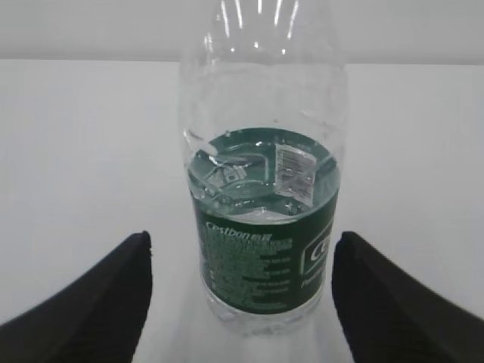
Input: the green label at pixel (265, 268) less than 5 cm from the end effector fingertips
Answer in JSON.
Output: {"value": true}
